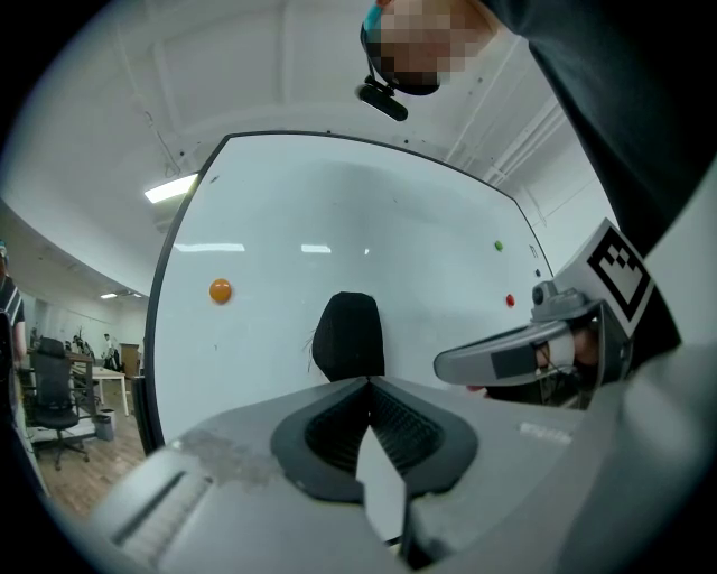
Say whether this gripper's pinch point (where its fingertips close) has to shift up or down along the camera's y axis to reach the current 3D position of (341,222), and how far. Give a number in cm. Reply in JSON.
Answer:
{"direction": "up", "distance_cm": 16.3}

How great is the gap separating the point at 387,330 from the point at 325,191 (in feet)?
0.880

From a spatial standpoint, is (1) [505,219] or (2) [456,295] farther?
(1) [505,219]

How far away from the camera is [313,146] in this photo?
0.333 m

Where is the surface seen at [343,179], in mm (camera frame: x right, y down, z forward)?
(-36, -222, 310)

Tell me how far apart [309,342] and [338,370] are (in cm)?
5.6

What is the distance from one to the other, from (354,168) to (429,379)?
43.5 cm

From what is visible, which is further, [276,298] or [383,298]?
[383,298]

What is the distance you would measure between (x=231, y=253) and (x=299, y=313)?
13.5 cm

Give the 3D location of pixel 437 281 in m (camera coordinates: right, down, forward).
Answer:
(0.135, -0.011, 0.283)

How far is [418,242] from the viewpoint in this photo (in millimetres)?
302

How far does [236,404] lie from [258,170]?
15.52 inches

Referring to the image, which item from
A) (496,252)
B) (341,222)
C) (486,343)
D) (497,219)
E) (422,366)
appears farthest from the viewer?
(497,219)

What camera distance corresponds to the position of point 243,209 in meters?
0.232

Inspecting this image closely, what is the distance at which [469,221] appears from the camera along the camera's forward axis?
387 millimetres

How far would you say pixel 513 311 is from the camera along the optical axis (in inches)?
12.80

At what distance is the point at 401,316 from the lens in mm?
242

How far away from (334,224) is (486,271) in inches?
13.72

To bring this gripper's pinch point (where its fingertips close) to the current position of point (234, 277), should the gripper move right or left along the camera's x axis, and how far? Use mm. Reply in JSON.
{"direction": "left", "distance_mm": 179}

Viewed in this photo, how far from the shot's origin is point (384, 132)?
1.648 metres

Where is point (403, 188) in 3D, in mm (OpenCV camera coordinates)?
(99, -230, 352)

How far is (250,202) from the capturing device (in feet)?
0.787

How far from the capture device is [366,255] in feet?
0.860

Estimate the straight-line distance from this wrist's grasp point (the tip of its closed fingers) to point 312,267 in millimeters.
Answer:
166

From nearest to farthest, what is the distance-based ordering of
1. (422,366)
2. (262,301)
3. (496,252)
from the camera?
1. (262,301)
2. (422,366)
3. (496,252)

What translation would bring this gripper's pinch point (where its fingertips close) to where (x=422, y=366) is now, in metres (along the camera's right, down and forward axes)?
(0.082, 0.060, 0.115)

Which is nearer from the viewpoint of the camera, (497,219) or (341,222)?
(341,222)
